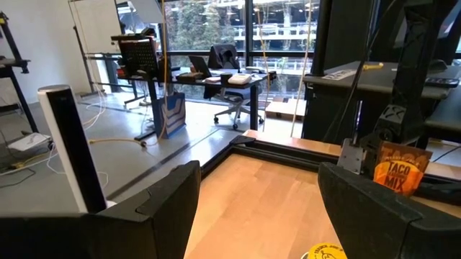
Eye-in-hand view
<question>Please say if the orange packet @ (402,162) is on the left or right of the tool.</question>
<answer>right</answer>
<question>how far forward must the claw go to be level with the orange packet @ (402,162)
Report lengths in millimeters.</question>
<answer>291</answer>
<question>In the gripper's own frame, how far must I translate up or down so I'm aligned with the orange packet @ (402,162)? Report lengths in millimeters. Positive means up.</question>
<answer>-147</answer>
